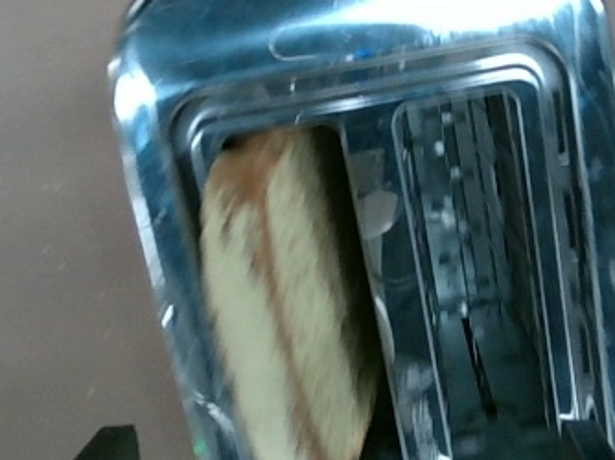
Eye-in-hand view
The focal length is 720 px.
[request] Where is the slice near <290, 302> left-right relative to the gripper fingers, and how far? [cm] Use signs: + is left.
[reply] +1.8
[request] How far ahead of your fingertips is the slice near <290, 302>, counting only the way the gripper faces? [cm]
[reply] 2.9
